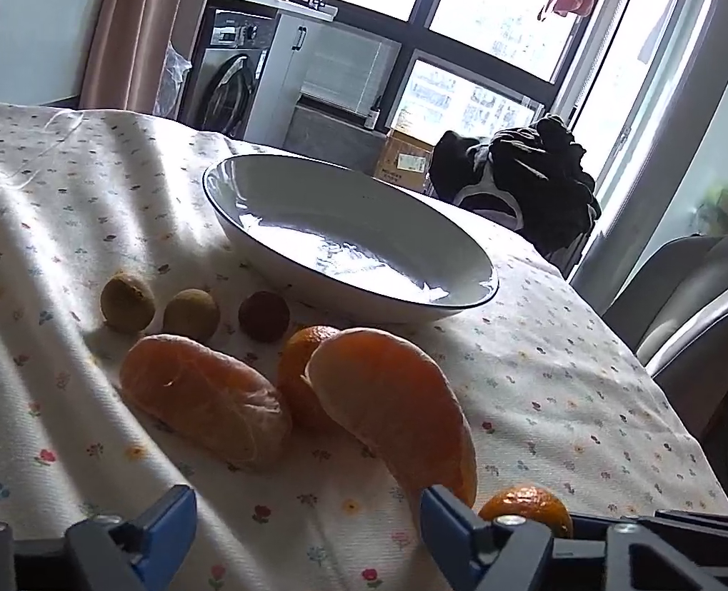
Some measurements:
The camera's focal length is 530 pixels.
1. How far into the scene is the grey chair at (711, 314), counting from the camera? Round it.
About 0.87 m
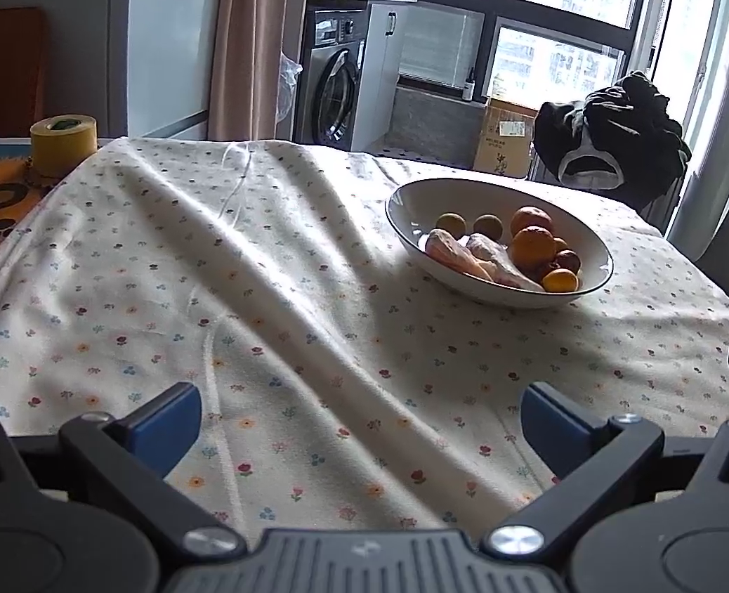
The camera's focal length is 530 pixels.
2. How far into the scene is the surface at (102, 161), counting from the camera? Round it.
About 0.50 m
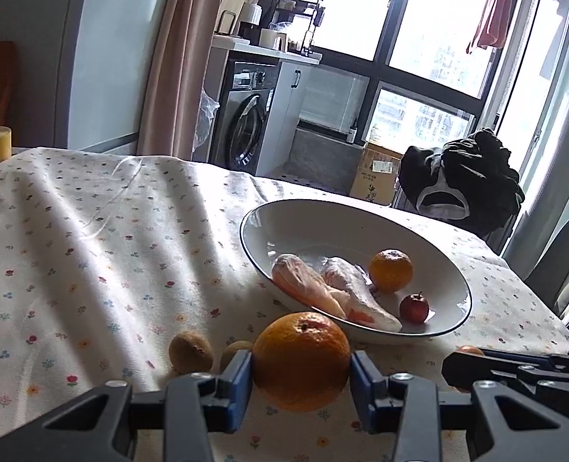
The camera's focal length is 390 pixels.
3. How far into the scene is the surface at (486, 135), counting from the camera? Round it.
About 1.18 m
